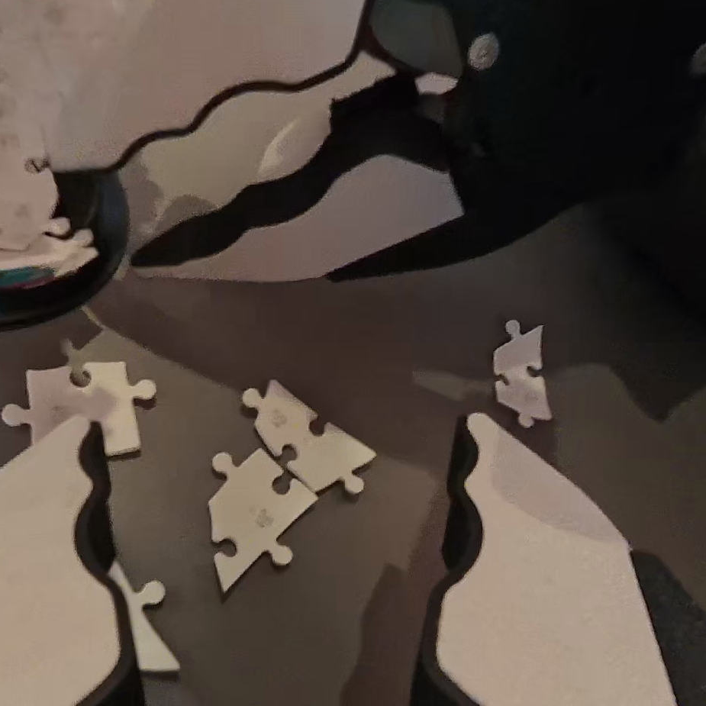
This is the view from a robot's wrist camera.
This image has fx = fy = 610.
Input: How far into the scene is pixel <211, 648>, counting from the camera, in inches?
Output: I'd say 5.7 in.
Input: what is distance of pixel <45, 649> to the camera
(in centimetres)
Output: Its depth is about 6.4 cm.
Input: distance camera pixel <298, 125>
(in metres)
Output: 0.256 m.
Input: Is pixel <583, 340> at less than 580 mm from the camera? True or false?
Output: True.
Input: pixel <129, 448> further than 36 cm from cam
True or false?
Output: False.
